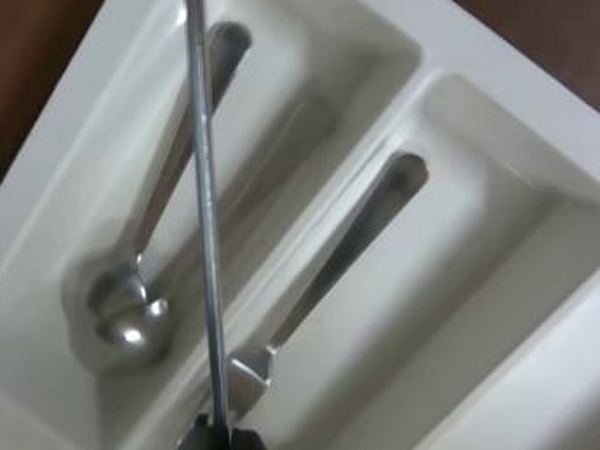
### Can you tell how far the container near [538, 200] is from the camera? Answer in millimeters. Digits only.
269

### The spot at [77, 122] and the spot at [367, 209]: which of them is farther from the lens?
spot at [367, 209]

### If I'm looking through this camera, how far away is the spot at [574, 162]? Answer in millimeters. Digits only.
223

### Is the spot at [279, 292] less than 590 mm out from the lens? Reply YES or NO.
YES.

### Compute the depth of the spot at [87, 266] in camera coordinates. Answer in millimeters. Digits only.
288

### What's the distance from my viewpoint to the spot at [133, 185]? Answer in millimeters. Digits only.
279

